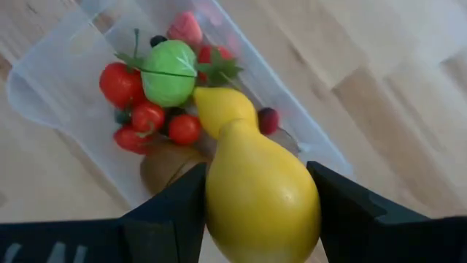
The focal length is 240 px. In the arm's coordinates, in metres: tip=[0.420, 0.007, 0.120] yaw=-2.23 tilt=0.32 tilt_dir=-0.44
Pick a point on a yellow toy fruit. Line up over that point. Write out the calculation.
Yellow toy fruit: at (260, 196)
Where the gripper would land: (259, 172)
Error right in the image ≈ 0.001 m
Error up in the image ≈ -0.001 m
Image right, in the arm's axes = (cos(yaw), sin(yaw)) = (cos(-2.23), sin(-2.23)) = (-0.612, -0.790)
Image up, in the arm's axes = (-sin(yaw), cos(yaw)) = (0.790, -0.612)
Move = error right × image right + error up × image up = 0.001 × (-0.612, -0.790) + (-0.001) × (0.790, -0.612) = (-0.001, 0.000) m
New position = tip + move = (0.420, 0.007) + (-0.001, 0.000) = (0.419, 0.007) m
Length of the move = √((-0.001)² + 0.000²) = 0.001 m
Lined up to begin with (within 0.02 m)? 0.001 < 0.02, so yes
